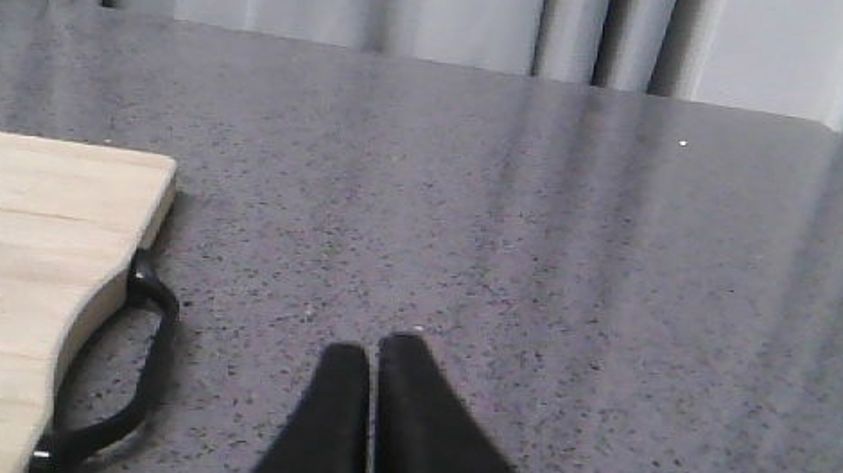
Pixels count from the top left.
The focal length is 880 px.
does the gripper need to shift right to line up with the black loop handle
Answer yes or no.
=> no
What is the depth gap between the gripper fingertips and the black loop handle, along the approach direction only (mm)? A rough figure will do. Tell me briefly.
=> Looks like 78 mm.
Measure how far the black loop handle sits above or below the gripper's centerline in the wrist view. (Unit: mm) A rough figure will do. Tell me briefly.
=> A correction of 69 mm down.
